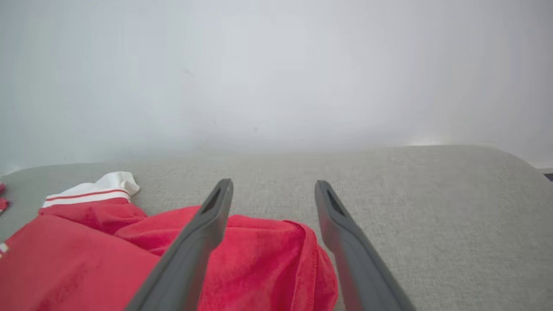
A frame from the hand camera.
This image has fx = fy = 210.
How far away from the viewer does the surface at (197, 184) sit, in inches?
About 12.4 inches
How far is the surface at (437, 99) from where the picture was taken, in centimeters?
About 44.4 centimeters
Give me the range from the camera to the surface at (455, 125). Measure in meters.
About 0.474 meters
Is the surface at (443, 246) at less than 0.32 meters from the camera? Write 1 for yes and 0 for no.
1
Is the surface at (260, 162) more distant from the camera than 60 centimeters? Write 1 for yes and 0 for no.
0
